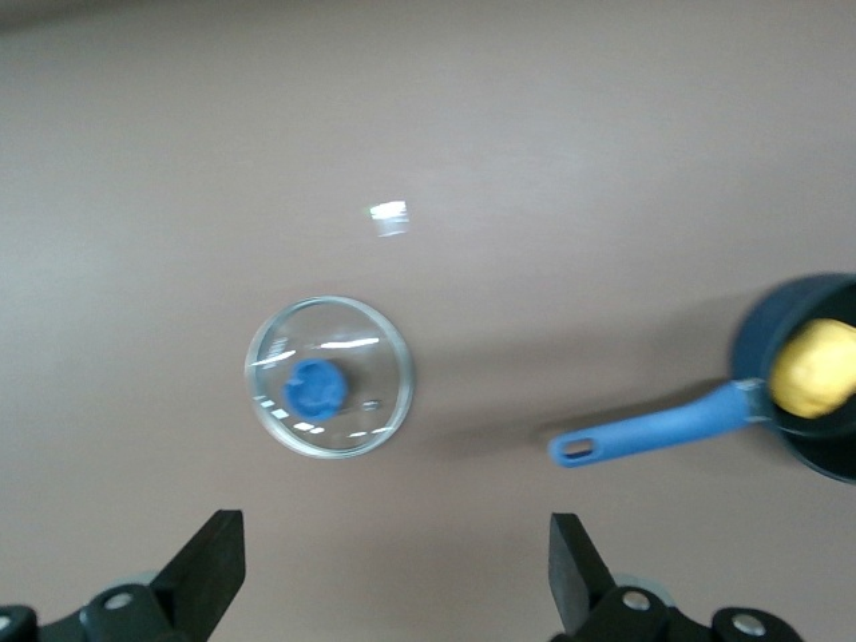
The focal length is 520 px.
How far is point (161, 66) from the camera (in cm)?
51.9
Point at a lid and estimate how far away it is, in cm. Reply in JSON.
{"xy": [331, 379], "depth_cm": 48.9}
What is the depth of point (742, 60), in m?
0.450
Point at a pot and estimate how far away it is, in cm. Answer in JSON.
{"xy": [752, 341], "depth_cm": 44.4}
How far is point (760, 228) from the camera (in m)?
0.467
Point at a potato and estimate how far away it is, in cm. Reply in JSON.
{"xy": [815, 371], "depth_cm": 43.0}
